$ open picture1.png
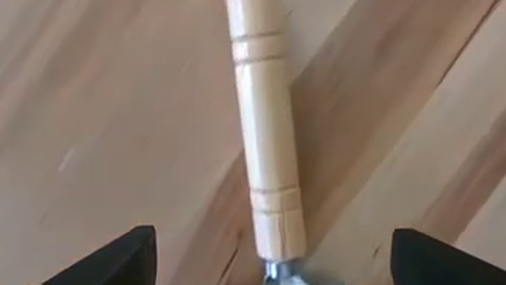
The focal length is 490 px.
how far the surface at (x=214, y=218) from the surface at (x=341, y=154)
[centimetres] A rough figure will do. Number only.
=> 5
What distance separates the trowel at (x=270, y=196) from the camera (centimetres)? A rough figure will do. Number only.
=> 16
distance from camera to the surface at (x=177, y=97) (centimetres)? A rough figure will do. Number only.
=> 17
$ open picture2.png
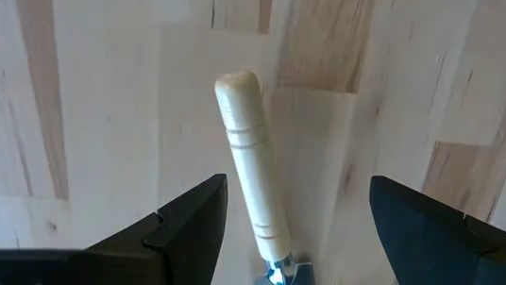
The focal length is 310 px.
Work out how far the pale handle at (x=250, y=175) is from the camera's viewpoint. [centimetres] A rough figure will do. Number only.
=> 13
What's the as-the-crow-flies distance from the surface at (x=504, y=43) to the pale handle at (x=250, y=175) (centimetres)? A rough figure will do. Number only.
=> 12
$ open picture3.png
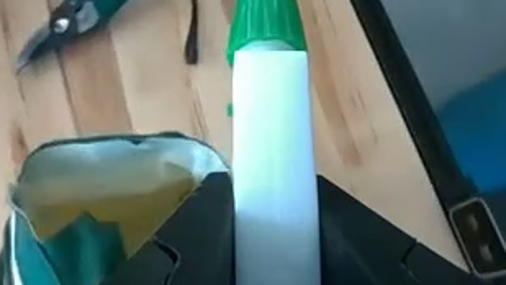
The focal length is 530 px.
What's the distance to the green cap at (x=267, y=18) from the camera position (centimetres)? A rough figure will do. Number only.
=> 10
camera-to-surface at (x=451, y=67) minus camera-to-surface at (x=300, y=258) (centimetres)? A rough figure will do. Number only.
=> 129
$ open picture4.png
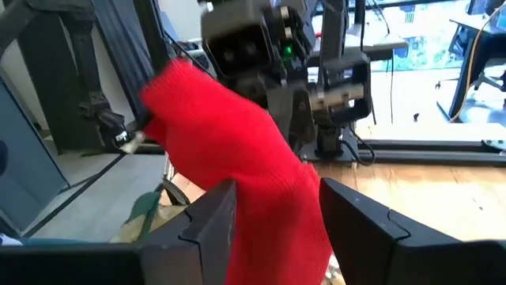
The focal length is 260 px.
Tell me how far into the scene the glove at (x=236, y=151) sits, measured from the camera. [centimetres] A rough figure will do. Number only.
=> 11
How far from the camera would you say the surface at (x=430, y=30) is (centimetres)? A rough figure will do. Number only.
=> 306
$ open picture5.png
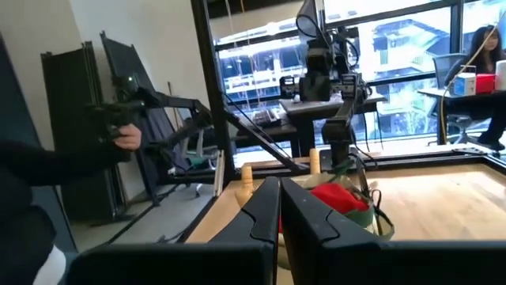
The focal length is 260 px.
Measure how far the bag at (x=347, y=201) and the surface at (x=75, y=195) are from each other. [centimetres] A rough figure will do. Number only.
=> 325
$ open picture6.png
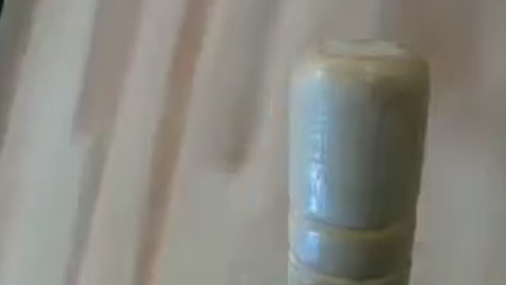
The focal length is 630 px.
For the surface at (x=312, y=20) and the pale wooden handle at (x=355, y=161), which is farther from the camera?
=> surface at (x=312, y=20)
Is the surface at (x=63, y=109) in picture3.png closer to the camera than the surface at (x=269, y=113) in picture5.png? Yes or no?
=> yes
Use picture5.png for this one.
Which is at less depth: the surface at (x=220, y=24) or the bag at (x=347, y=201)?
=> bag at (x=347, y=201)
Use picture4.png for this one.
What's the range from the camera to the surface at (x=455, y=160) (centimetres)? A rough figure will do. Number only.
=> 52
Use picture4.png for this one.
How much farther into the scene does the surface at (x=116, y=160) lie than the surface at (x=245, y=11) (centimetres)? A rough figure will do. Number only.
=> 228
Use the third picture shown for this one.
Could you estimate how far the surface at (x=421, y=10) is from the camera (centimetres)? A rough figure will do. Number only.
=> 142
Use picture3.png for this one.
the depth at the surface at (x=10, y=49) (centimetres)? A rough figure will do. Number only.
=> 39
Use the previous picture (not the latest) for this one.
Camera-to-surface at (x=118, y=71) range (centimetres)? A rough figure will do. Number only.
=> 276
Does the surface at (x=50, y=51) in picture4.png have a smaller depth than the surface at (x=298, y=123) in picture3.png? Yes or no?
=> no
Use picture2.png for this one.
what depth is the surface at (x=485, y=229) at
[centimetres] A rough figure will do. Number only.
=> 6
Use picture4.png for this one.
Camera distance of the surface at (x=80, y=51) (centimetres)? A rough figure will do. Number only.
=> 64
